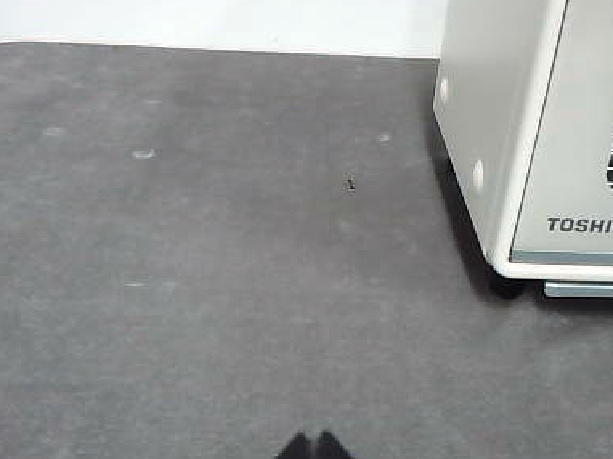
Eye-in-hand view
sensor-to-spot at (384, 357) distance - 327 mm
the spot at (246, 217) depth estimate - 435 mm
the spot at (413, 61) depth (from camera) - 709 mm
